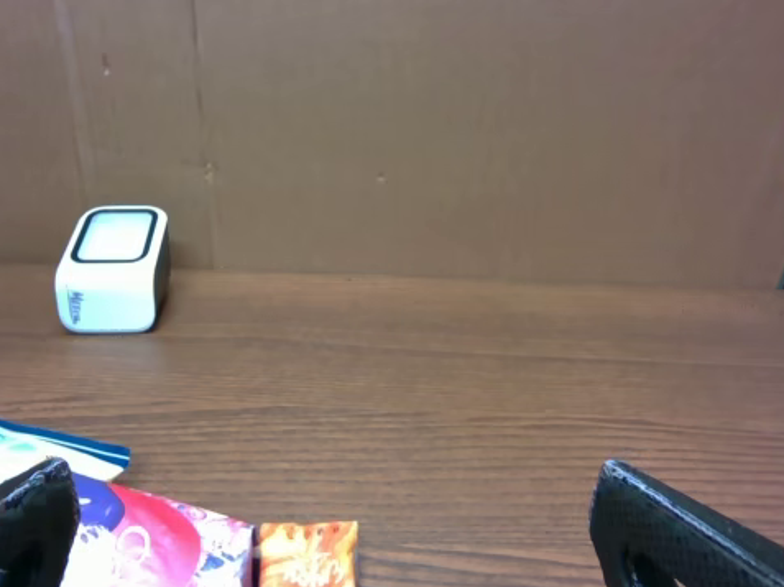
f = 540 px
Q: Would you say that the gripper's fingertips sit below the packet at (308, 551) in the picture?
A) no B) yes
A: A
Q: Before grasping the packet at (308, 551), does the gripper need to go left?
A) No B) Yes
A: B
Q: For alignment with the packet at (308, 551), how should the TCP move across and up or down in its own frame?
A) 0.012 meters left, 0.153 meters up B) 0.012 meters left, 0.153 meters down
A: B
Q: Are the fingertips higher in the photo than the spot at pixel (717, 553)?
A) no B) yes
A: B
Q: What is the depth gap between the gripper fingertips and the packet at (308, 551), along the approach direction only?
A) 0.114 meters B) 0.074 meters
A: A
